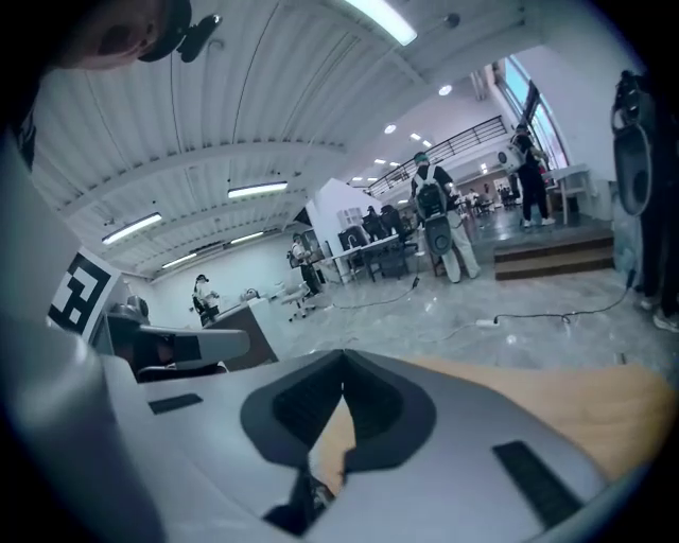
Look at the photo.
The spot at (285, 340) — depth?
[A] 76 cm
[B] 209 cm
[C] 149 cm
[D] 106 cm
[B] 209 cm
Pick the nearer of the spot at (347, 267) and the spot at (307, 174).
[A] the spot at (347, 267)
[B] the spot at (307, 174)
[B] the spot at (307, 174)
What's the depth to the spot at (289, 293)?
[A] 634 cm
[B] 1328 cm
[C] 145 cm
[D] 303 cm
[D] 303 cm
Any idea how far the spot at (347, 267) is from the spot at (335, 318)?
[A] 125 cm
[B] 217 cm
[B] 217 cm
How far is it from the spot at (289, 293) over to the spot at (361, 233)?
[A] 140 cm
[B] 235 cm
[B] 235 cm
